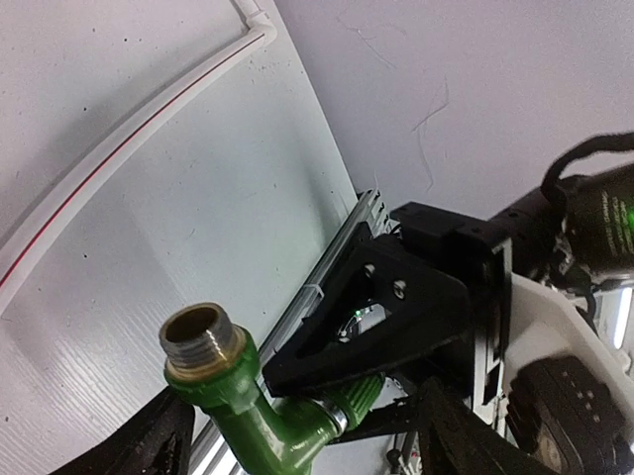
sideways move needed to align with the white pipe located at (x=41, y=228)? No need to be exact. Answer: left: 182 millimeters
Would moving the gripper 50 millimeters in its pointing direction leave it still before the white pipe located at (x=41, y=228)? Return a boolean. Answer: true
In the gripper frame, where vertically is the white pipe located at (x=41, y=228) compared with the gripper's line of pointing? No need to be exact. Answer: up: 12 millimeters
